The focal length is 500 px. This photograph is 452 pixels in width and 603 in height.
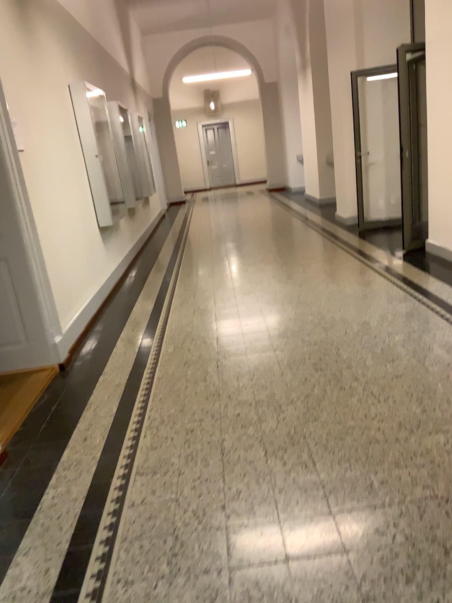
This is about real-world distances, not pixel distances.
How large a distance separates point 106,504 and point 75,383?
53.1 inches

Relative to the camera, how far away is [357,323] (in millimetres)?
3746

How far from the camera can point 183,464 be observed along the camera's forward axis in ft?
7.59

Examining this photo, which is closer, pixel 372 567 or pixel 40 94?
pixel 372 567

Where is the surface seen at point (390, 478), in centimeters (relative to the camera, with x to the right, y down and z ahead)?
(67, 72, 204)

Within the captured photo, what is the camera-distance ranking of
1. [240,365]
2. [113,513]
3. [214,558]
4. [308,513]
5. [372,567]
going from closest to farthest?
[372,567]
[214,558]
[308,513]
[113,513]
[240,365]

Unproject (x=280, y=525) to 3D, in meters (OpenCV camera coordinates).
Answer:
(0.20, 0.84, 1.87)

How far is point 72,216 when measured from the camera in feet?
15.3

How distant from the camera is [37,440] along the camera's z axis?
2.67 meters

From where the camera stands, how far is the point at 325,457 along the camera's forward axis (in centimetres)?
223

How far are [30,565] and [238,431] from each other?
3.54 feet

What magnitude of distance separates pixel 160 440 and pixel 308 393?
2.82 feet

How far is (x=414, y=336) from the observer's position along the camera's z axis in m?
3.38

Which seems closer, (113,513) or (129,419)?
(113,513)

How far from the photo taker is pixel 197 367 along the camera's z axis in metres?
3.35

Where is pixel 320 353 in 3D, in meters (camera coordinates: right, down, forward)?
(0.61, 0.35, 3.31)

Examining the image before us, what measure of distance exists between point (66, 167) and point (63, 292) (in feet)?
4.17

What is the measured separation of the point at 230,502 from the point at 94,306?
2.97m

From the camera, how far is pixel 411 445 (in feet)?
7.32

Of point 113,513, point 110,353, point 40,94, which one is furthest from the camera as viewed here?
point 40,94

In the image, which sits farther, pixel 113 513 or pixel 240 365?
pixel 240 365

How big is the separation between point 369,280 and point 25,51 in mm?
3505

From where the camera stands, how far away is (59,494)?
221 centimetres
